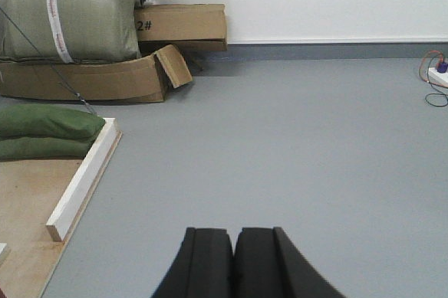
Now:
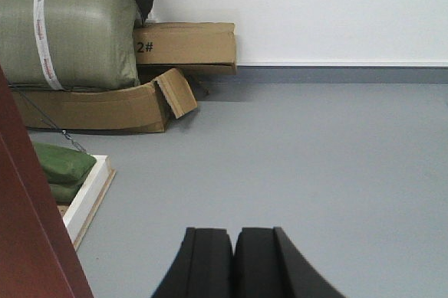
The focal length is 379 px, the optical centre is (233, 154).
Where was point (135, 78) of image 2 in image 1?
[137, 51]
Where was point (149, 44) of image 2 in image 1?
[148, 22]
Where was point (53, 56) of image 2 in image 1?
[64, 31]
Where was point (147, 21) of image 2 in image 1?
[145, 3]
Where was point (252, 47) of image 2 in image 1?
[240, 26]
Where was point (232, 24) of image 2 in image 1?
[222, 5]
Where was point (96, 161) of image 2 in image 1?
[105, 122]
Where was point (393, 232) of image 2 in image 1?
[361, 173]
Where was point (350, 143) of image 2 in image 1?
[328, 107]
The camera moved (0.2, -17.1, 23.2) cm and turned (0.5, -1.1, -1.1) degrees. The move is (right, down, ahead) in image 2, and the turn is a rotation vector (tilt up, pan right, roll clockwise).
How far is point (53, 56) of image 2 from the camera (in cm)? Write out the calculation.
In image 1: (64, 31)
Lens distortion: small
Without the rotation = (64, 31) rotated by (-0.5, 1.1, 1.1) degrees = (75, 33)
Parallax in y = 33 - 56 = -23 px
Pixels from centre = 33 - 154 = -121 px
Depth = (focal length * move down - pixels from centre * move ahead) / parallax = (379 * (-17.1) - (-121) * 23.2) / (-23) = (-6480.9 - (-2807.2)) / (-23) = -3673.7 / (-23) = 159.7 cm
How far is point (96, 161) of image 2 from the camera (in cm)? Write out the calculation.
In image 1: (105, 122)
Lens distortion: small
Without the rotation = (105, 122) rotated by (-0.5, 1.1, 1.1) degrees = (114, 123)
Parallax in y = 123 - 161 = -38 px
Pixels from centre = 123 - 154 = -31 px
Depth = (focal length * move down - pixels from centre * move ahead) / parallax = (379 * (-17.1) - (-31) * 23.2) / (-38) = (-6480.9 - (-719.2)) / (-38) = -5761.7 / (-38) = 151.6 cm
